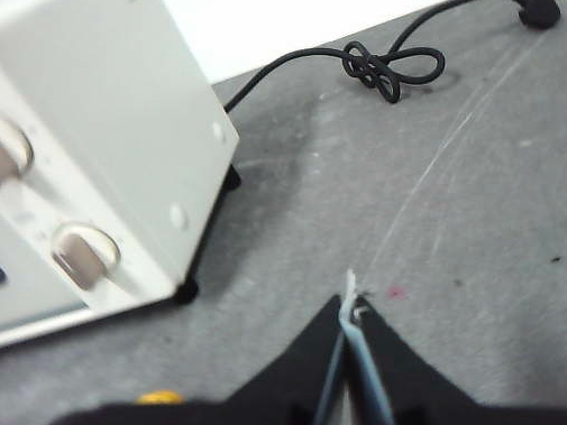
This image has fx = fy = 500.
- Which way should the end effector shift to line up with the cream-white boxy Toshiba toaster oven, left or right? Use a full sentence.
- Measured against the claw, the cream-white boxy Toshiba toaster oven lies left.
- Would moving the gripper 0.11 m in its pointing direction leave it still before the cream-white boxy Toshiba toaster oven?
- yes
